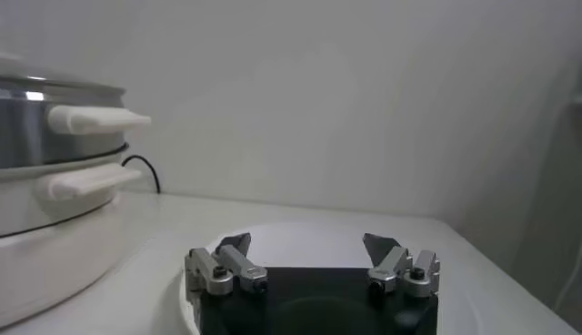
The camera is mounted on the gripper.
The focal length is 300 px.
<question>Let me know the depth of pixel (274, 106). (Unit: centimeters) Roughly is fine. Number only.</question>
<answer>63</answer>
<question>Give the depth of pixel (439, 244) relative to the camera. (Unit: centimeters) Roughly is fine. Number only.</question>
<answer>53</answer>
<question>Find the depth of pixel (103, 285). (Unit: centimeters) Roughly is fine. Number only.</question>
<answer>33</answer>
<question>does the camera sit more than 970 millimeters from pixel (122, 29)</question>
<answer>No.</answer>
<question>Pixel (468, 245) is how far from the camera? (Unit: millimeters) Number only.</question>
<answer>534</answer>
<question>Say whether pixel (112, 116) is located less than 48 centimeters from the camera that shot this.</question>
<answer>Yes.</answer>
